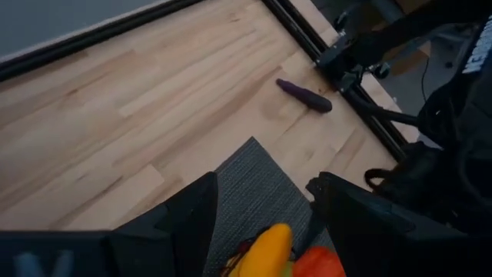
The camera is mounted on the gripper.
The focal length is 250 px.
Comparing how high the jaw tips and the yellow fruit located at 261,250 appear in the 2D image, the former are higher.
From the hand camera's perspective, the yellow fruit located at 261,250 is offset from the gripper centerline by 8.1 inches down.
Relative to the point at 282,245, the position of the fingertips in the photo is higher.
